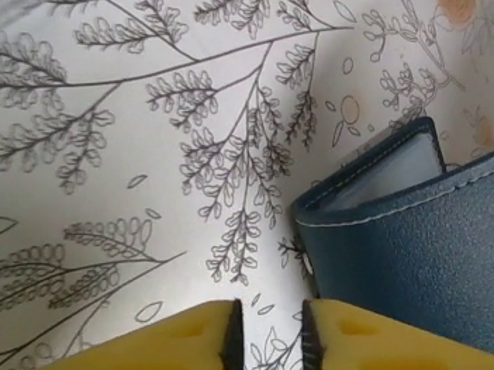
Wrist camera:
Distance from the end of the fingers to the holder seen at x=483, y=249, please. In cm, please. -> 6.0 centimetres
